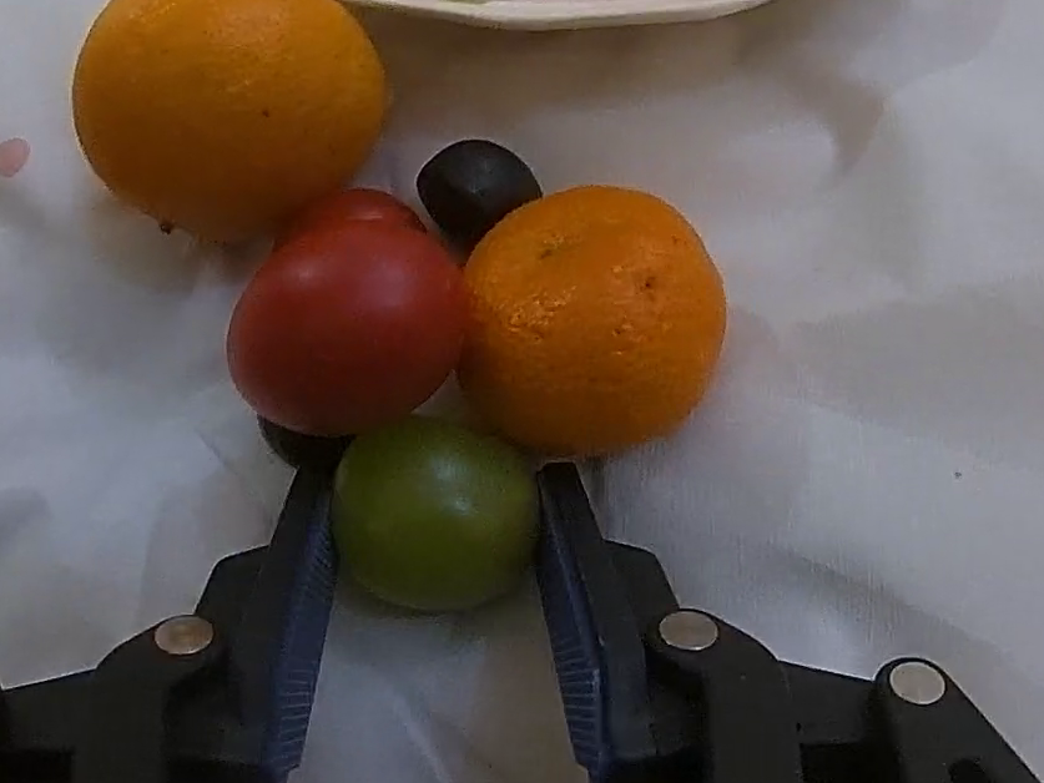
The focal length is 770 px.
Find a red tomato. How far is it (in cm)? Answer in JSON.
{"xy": [347, 326], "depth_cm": 10.5}
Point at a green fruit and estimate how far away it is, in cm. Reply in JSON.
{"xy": [435, 513], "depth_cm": 10.5}
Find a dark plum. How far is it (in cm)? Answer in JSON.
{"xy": [475, 182], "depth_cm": 14.0}
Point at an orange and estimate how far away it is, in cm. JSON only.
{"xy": [593, 322], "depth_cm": 10.5}
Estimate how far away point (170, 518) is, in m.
0.133
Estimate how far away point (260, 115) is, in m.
0.130
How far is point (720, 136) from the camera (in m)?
0.143
